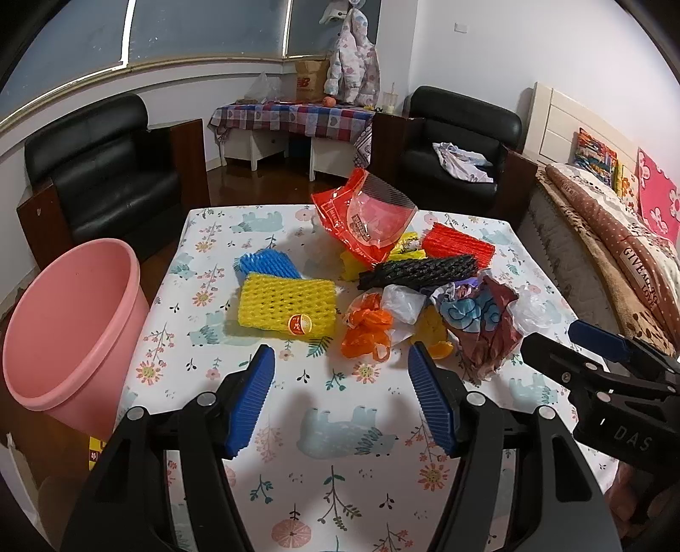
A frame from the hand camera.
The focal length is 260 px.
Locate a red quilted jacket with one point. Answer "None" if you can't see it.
None

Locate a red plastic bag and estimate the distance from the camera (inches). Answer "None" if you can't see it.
column 361, row 219, 9.8 inches

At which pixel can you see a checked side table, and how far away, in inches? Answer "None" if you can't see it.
column 293, row 117, 54.5 inches

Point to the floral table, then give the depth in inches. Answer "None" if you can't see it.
column 340, row 446, 5.7 inches

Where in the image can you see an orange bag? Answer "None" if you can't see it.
column 366, row 329

